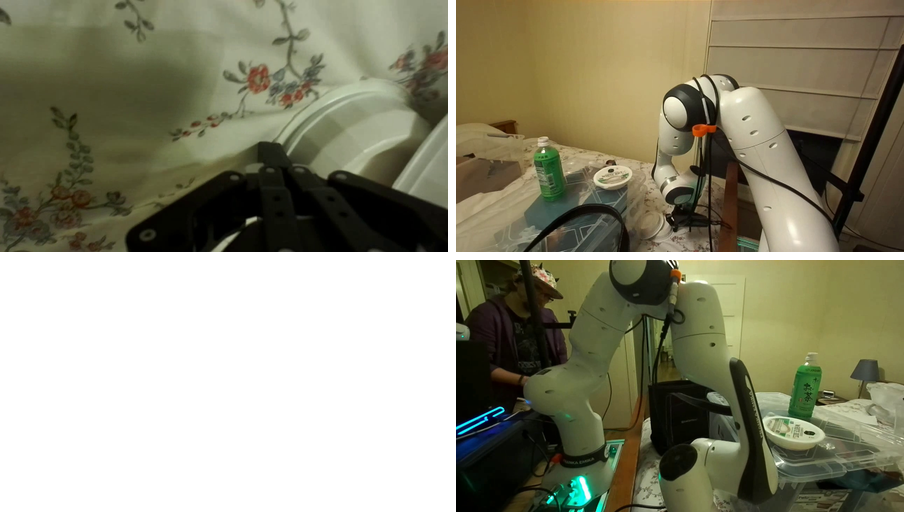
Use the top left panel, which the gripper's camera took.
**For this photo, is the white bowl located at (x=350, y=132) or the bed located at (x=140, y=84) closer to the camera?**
The bed.

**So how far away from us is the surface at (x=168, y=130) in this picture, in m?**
Roughly 0.145 m from the viewpoint.

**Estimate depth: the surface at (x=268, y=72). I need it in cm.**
About 14.0 cm.

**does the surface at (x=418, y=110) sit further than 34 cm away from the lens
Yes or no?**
no

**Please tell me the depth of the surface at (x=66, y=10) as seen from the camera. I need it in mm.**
About 109 mm.

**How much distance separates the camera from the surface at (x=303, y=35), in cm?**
The surface at (x=303, y=35) sits about 13.4 cm away.

